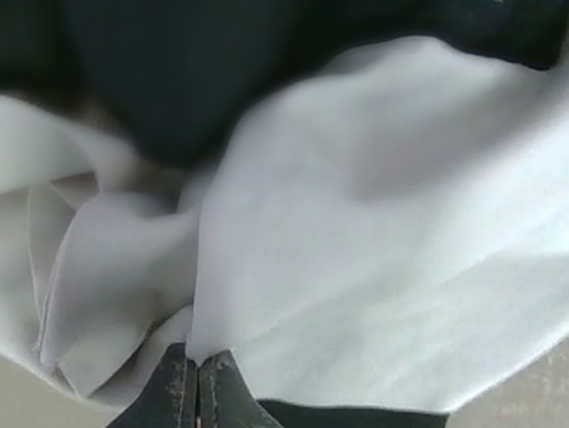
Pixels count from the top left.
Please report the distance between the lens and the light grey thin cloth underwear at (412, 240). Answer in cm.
14.9 cm
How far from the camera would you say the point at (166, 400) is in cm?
10.4 cm
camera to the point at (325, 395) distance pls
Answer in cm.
21.3 cm
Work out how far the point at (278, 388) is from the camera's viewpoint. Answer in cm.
20.9 cm
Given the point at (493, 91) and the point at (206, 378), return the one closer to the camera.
the point at (206, 378)
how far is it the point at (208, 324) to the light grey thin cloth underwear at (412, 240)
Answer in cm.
4.8 cm
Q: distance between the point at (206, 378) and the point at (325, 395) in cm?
10.2 cm
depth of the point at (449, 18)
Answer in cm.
14.5 cm
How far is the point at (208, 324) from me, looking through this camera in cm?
13.3 cm
